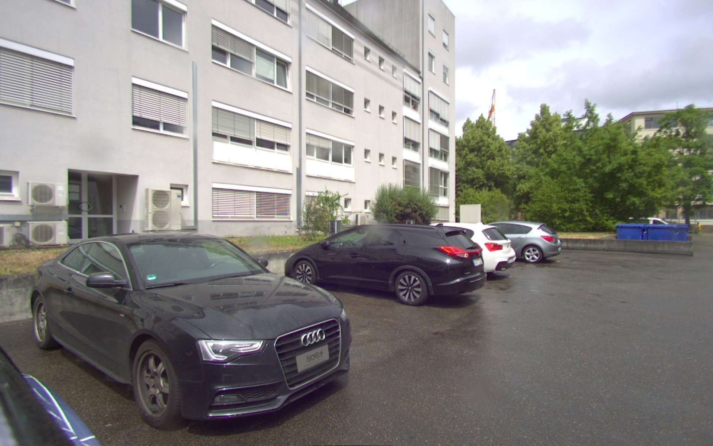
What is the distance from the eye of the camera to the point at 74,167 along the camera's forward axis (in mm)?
10608

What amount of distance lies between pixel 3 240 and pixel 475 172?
1541 inches

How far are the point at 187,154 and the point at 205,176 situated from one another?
1.01 meters

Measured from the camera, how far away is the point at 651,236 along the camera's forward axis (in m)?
18.9

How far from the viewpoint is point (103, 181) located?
45.3 feet

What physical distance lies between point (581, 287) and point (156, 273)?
28.2 feet

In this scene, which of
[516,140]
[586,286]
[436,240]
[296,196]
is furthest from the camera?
[516,140]

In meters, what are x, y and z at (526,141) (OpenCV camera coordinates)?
(20.05, -8.85, 42.34)

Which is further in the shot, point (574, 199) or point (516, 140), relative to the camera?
point (516, 140)

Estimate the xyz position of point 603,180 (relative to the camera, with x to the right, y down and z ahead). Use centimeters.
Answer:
(1618, -260, 2372)

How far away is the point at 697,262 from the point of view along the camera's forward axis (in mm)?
12995

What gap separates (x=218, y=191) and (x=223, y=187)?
0.77 feet

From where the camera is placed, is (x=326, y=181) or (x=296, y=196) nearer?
(x=296, y=196)

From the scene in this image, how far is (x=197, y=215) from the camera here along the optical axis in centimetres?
1372

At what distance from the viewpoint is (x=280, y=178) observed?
17022 mm

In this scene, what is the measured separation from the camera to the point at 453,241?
646 centimetres

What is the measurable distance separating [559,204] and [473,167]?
18104mm

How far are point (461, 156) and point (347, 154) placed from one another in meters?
25.4

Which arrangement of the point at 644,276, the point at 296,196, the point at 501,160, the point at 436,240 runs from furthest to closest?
the point at 501,160 > the point at 296,196 > the point at 644,276 > the point at 436,240

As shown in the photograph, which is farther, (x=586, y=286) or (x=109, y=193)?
(x=109, y=193)

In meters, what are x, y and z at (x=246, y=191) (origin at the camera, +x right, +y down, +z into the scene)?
(-4.40, -1.21, 15.58)

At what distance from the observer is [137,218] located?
1204 centimetres

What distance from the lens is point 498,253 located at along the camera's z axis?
9.17 meters
